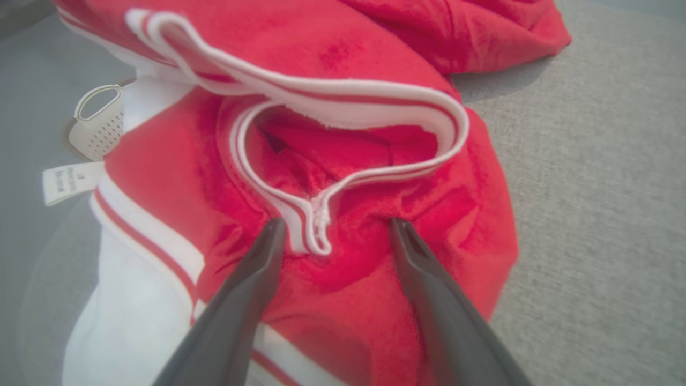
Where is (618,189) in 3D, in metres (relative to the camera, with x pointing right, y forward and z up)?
(0.124, 0.113, 0.007)

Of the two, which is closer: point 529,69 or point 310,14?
point 310,14

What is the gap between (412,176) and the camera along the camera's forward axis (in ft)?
0.296

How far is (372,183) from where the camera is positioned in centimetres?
9.3

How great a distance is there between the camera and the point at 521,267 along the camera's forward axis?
10.2 centimetres

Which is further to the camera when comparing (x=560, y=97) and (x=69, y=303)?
(x=560, y=97)

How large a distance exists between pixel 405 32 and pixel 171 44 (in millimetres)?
91

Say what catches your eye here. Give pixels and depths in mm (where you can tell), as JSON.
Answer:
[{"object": "red cloth", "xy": [374, 64], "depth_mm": 88}, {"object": "white label", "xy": [70, 183], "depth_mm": 113}, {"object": "collar", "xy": [315, 225]}]

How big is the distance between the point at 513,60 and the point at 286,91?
0.424 ft

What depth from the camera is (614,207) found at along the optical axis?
0.109 metres

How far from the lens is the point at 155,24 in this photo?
61mm

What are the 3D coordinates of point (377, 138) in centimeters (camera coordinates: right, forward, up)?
(1.2, 9.7, 2.5)

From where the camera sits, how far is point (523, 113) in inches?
5.49

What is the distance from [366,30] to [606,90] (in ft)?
0.509

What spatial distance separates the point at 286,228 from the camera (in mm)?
96

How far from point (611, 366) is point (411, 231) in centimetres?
8.4

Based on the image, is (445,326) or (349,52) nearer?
(445,326)

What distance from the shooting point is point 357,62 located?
8.6cm
